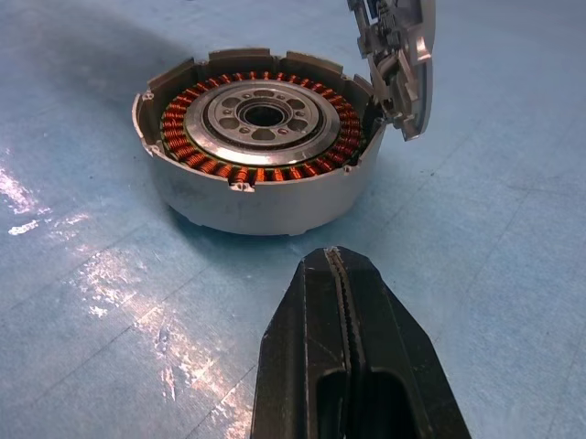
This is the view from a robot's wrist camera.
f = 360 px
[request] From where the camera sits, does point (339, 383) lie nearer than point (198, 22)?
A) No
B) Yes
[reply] B
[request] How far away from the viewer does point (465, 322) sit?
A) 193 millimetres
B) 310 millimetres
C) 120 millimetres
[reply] C
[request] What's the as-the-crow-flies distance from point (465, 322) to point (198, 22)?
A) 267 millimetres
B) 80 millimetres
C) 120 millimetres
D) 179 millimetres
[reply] A
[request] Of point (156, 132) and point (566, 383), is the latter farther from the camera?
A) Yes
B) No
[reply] B
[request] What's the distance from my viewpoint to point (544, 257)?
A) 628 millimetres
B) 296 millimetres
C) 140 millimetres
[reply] C
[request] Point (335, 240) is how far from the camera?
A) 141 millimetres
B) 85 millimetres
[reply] A
